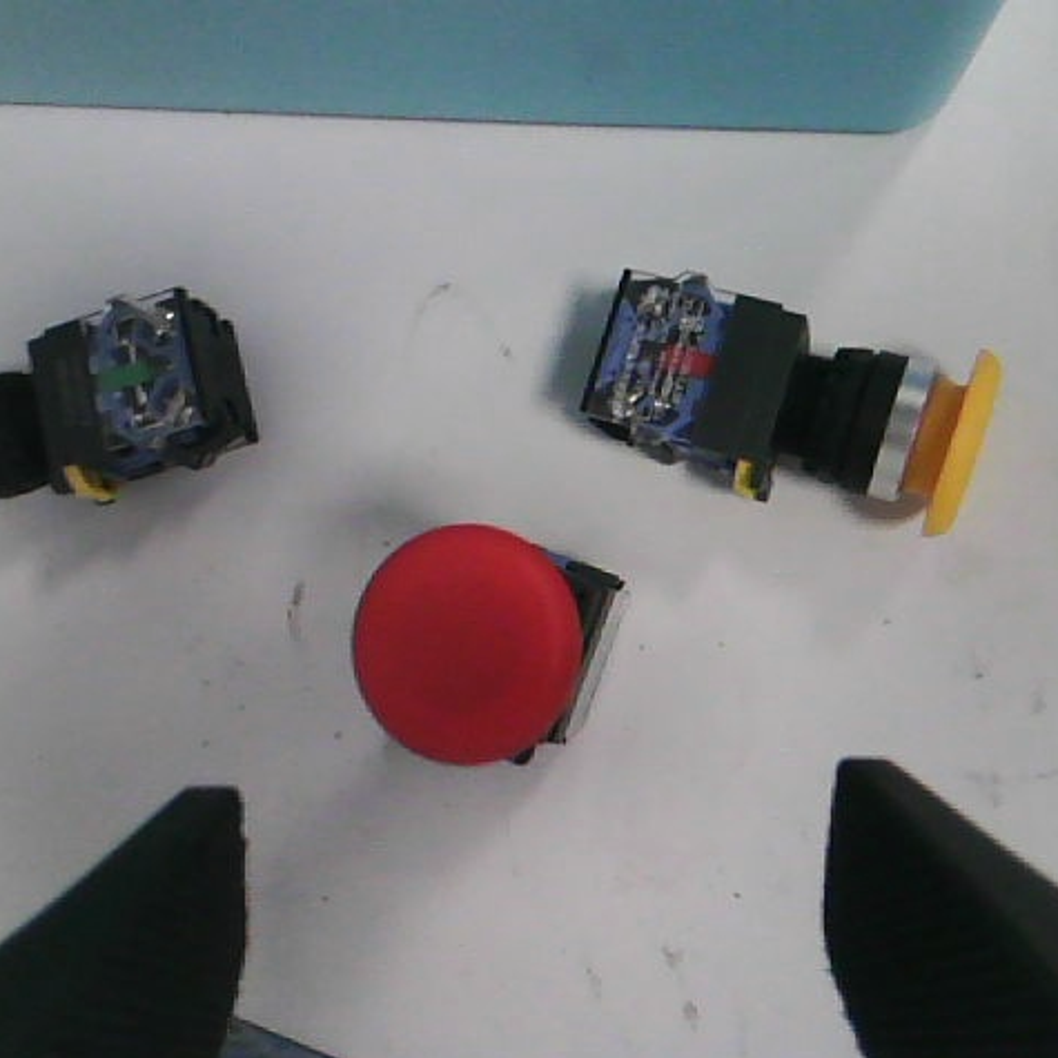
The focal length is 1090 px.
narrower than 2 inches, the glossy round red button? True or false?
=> True
